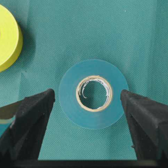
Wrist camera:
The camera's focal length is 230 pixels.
Is the teal roll at pixel [93, 116] in excess of 40 centimetres from the lens? -> no
please estimate depth for the yellow roll at pixel [0, 38]
Round it. Don't use digits. -> twenty-three centimetres
what is distance of the spot at pixel [84, 56] to the camera
Round it. Don't use digits. -> twenty-five centimetres
Quick one: depth of the spot at pixel [54, 120]? Round it. Don't use digits. -> twenty-four centimetres
